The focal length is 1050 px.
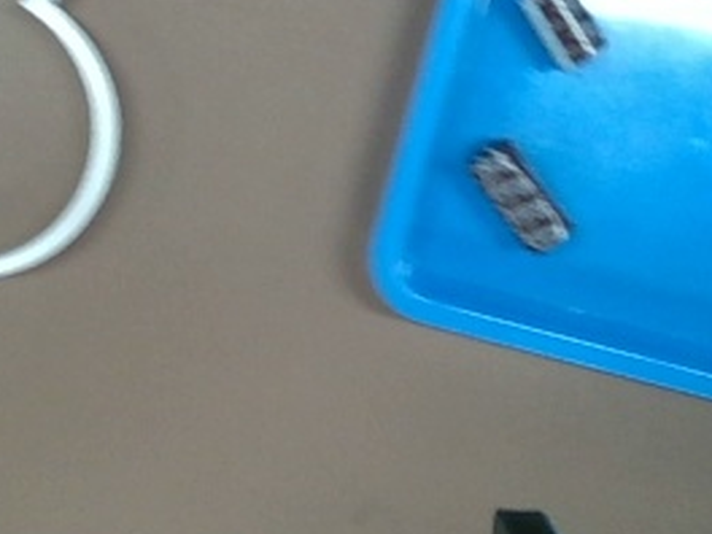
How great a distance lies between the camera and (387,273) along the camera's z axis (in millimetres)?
569

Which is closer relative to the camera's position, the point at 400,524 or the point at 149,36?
the point at 149,36

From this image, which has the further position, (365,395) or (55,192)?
(365,395)

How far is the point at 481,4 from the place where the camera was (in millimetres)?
573

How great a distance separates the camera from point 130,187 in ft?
1.895

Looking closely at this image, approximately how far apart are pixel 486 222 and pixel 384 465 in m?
0.153

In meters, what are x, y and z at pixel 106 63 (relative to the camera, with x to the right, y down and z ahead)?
(-0.138, -0.113, 0.562)

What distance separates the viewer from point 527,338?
58.6 cm

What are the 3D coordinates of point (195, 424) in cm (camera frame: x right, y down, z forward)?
(-9.4, 9.0, 60.8)

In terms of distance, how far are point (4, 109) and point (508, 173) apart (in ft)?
0.915

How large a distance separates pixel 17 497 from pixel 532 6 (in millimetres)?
401

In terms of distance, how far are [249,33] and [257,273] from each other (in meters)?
0.135

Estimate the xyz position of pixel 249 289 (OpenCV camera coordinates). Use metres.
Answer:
(-0.062, 0.012, 0.596)

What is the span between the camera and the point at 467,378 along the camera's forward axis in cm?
61.9

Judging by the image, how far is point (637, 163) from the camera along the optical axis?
601 mm

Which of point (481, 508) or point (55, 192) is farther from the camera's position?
point (481, 508)

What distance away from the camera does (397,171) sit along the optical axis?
55.9 centimetres

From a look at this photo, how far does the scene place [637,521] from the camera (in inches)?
25.42

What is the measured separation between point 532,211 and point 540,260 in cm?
4.3

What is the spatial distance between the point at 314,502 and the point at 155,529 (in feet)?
0.309

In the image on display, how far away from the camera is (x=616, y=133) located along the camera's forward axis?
59.7 cm
